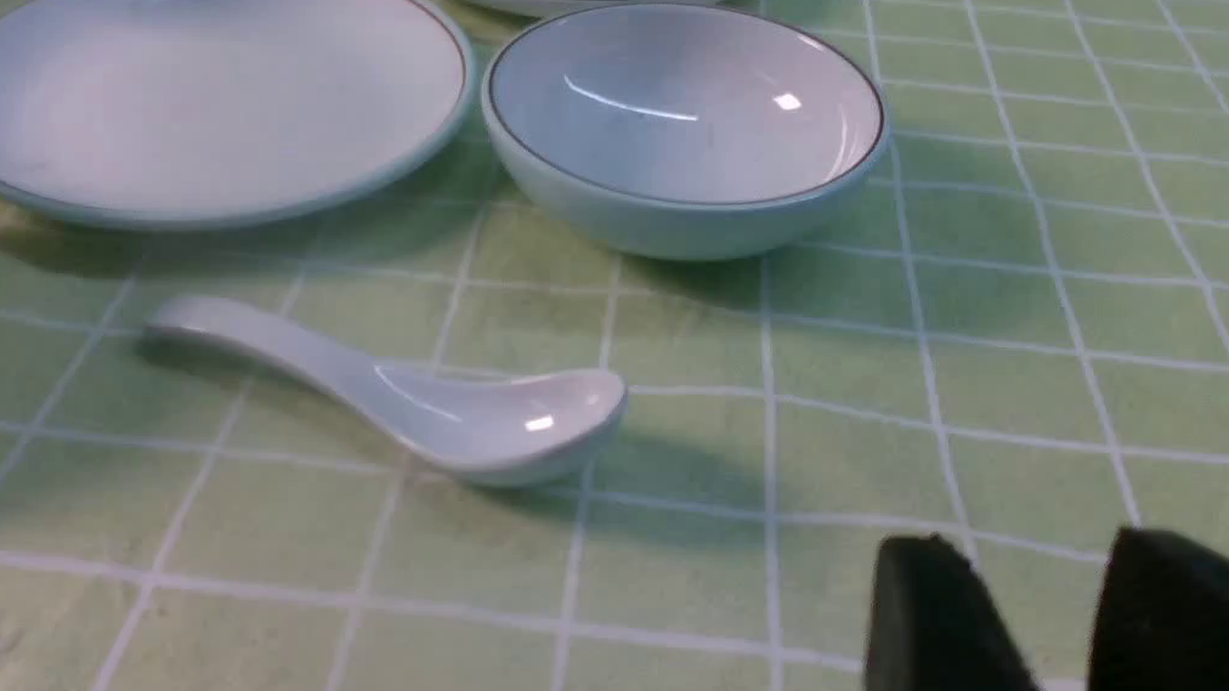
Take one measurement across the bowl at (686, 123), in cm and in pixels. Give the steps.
Real size ≈ 12.4 cm
Opposite edges: (488, 131), (887, 131)
Size in the image = 887 - 488 = 399 px
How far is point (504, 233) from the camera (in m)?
0.362
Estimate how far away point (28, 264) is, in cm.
33.3
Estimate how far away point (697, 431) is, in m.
0.302
